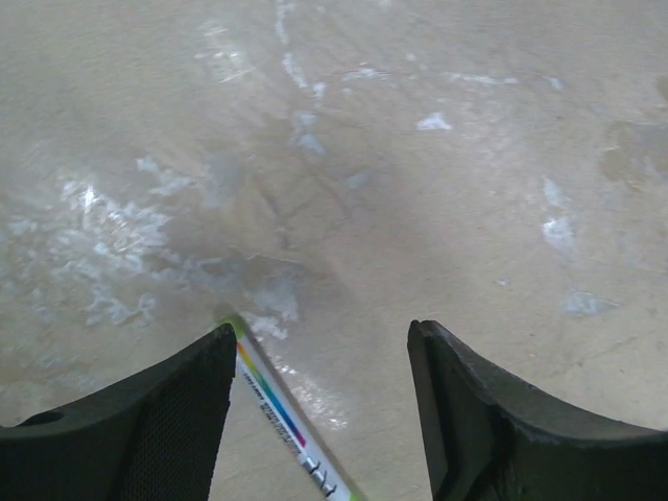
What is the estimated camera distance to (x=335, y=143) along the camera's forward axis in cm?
16.6

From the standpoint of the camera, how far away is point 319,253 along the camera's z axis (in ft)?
0.58

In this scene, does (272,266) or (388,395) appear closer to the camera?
(272,266)

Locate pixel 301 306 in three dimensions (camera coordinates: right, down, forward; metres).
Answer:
(-0.013, 0.022, 0.180)

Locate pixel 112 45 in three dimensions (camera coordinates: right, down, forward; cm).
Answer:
(-7.3, -6.7, 15.0)

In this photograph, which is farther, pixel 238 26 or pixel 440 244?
pixel 440 244

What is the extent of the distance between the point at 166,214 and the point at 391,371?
0.365ft

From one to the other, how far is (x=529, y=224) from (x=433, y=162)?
51 millimetres

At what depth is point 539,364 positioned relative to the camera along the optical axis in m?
0.20

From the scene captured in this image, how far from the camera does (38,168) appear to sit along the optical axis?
156mm

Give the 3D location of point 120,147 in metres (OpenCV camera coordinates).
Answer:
(-0.074, -0.035, 0.158)

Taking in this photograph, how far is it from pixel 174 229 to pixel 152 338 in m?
0.04

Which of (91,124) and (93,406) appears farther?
(91,124)

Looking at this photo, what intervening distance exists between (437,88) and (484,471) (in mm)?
137

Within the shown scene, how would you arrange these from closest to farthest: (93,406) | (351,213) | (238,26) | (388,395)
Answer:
(93,406) → (238,26) → (351,213) → (388,395)

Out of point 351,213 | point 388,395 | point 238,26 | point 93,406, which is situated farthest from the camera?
point 388,395

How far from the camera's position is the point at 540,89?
17.1 cm

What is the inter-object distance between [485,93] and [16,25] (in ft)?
0.53

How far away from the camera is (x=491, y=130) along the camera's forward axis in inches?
6.78

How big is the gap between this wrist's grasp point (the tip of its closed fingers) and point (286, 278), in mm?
37

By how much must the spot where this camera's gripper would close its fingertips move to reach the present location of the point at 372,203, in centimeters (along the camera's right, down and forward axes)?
(1.6, -4.4, 2.5)

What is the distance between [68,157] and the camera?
15.7 centimetres

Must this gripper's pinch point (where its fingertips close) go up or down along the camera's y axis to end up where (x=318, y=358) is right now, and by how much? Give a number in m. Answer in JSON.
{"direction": "down", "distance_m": 0.019}

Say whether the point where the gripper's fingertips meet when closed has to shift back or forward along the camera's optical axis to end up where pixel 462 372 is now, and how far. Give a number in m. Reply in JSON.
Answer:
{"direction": "back", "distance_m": 0.051}

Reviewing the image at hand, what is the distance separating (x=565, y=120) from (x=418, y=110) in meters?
0.06

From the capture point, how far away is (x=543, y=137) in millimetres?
176

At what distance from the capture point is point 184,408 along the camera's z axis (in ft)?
0.29
